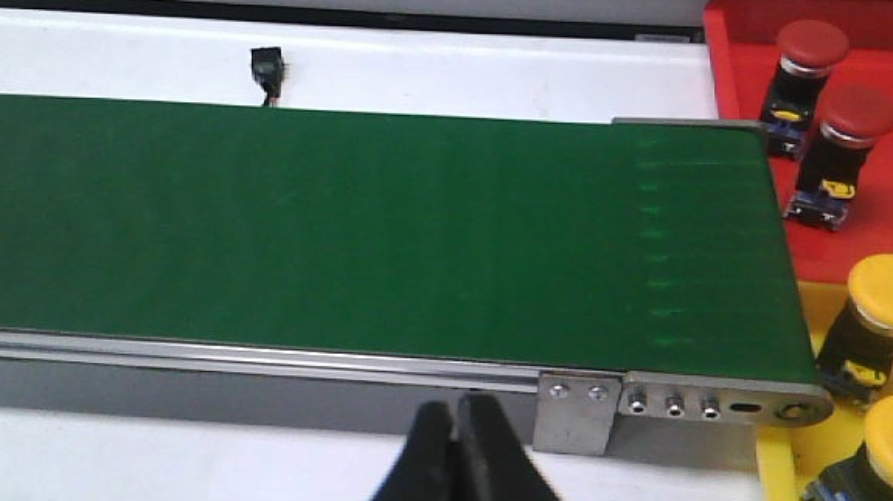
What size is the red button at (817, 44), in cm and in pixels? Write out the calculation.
True span ≈ 3.7 cm
Opposite edges: (777, 44), (848, 44)
Apparent span = 848 - 777 = 71 px
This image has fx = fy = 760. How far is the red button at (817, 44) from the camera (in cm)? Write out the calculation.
Distance = focal length * true span / apparent span = 760 * 3.7 / 71 = 39.6 cm
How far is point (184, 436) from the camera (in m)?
0.368
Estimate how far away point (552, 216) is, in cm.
35.7
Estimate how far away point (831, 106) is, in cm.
38.9
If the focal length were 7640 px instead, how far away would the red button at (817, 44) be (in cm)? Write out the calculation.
Distance = focal length * true span / apparent span = 7640 * 3.7 / 71 = 398.1 cm
